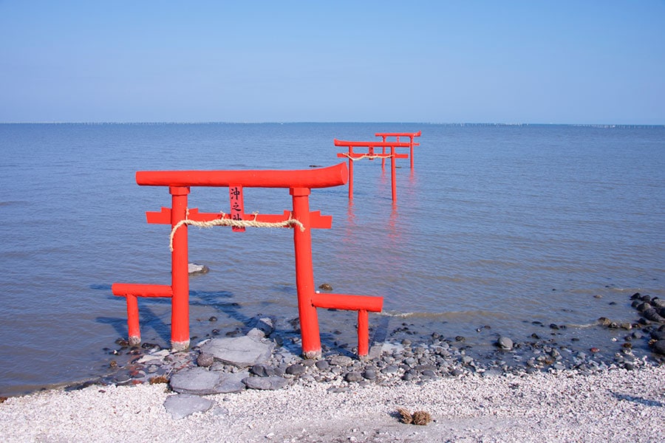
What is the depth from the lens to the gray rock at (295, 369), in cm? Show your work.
Edges: (286, 369), (305, 370)
Real size across the line of sight ≈ 25.0 cm
Size in pixels = √((305 − 286)² + (370 − 369)²) = 19 px
Focal length ≈ 570 px
Depth = focal length × real size / size in pixels = 570 × 25.0 / 19 = 750.0 cm
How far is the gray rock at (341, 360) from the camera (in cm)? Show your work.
Edges: (329, 361), (352, 360)
Real size across the line of sight ≈ 30.3 cm
Size in pixels = √((352 − 329)² + (361 − 360)²) = 23 px
Depth = focal length × real size / size in pixels = 570 × 30.3 / 23 = 750.9 cm
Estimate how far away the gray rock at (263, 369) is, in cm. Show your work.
Edges: (250, 371), (277, 372)
Real size across the line of sight ≈ 33.7 cm
Size in pixels = √((277 − 250)² + (372 − 371)²) = 27 px
Depth = focal length × real size / size in pixels = 570 × 33.7 / 27 = 711.4 cm
